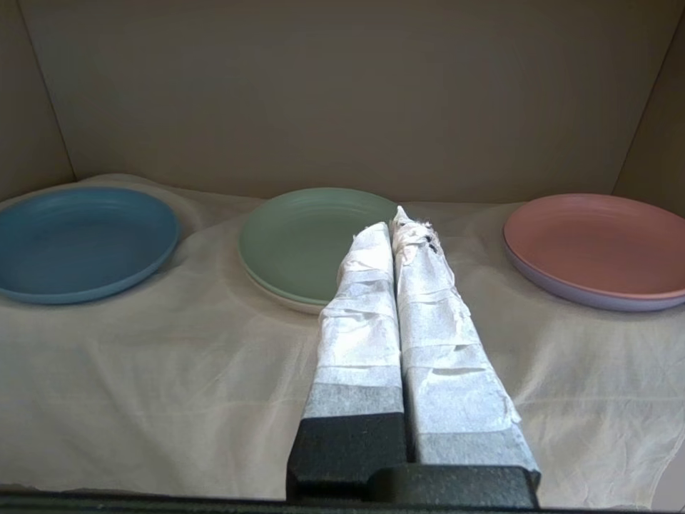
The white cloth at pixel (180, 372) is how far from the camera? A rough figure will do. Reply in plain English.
The distance between the camera and the white cloth at pixel (180, 372) comes out to 0.39 metres.

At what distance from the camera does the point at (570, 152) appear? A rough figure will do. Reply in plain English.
The point at (570, 152) is at a depth of 0.61 metres.

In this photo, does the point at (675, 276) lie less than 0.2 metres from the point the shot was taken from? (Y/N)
N

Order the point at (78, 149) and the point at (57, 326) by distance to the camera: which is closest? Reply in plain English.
Of the point at (78, 149) and the point at (57, 326), the one in front from the camera's view is the point at (57, 326).

